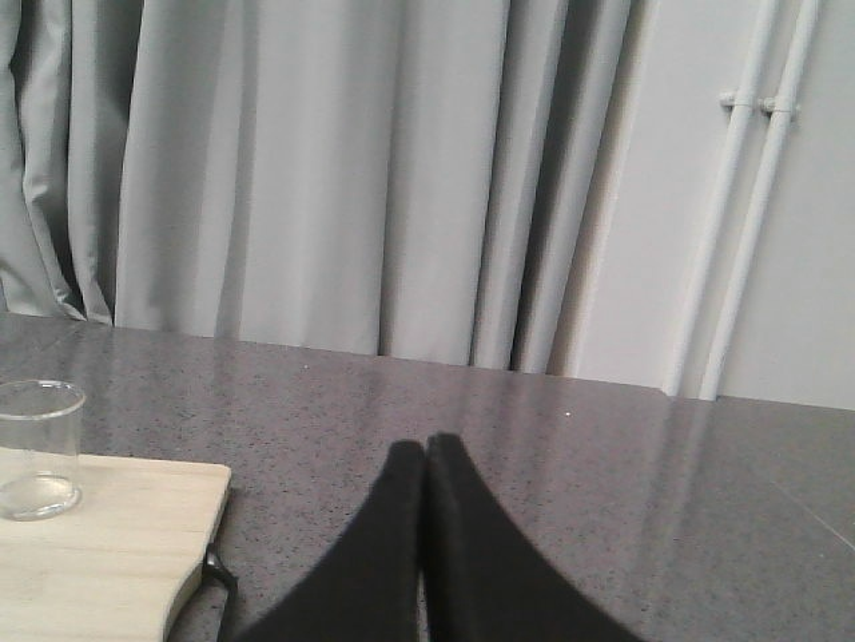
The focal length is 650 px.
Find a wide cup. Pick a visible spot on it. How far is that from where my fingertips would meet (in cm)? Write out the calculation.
Where the fingertips would meet: at (436, 484), depth ~ 11.7 cm
Wide cup: at (40, 411), depth ~ 35.2 cm
Forward = object depth - fingertip depth = 35.2 - 11.7 = 23.5 cm
Right of the fingertips ~ -20.9 cm
Down from the fingertips ~ 2.4 cm
Straight-line distance = sqrt(forward**2 + right**2 + down**2) = sqrt(23.5**2 + (-20.9)**2 + 2.4**2) = 31.5 cm
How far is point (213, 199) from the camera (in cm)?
73.9
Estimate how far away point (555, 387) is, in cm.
76.0
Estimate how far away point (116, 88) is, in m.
0.679
